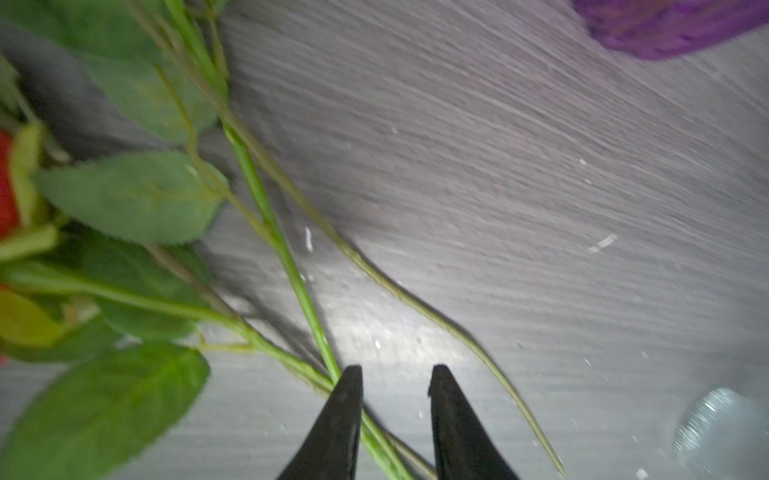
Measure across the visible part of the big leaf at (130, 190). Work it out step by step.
Actual size ≈ 3.0 cm
Edge pixels: (130, 153), (130, 241)
Apparent size = 241 - 153 = 88 px
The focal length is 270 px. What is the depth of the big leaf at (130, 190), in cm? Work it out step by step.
Depth = focal length · actual size / apparent size = 270 · 3.0 / 88 = 9.2 cm
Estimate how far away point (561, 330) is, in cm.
18.3
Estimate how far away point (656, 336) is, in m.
0.214
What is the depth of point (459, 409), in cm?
7.2
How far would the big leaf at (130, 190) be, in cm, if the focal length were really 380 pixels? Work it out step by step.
Depth = focal length · actual size / apparent size = 380 · 3.0 / 88 = 13.0 cm
